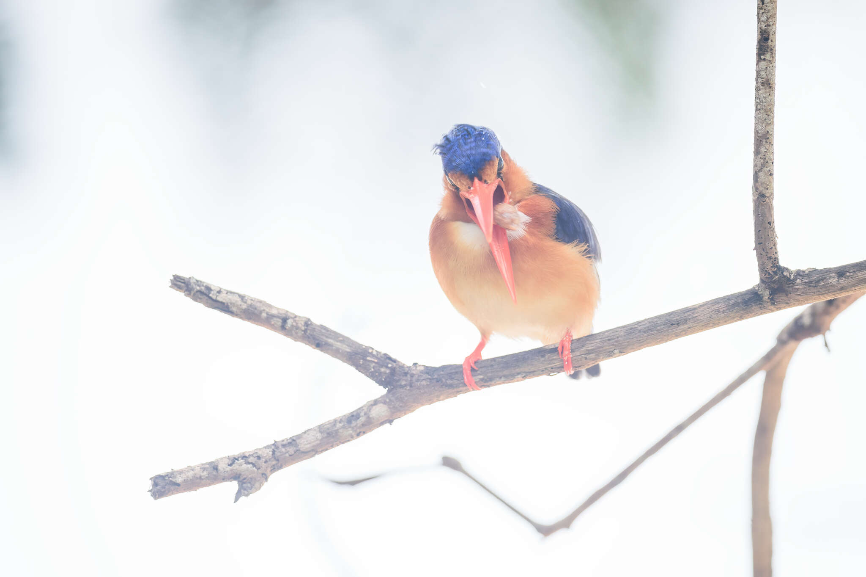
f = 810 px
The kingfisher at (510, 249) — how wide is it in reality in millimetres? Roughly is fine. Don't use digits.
Forty-seven millimetres.
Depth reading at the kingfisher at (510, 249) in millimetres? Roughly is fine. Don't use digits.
Two hundred thirty-one millimetres.
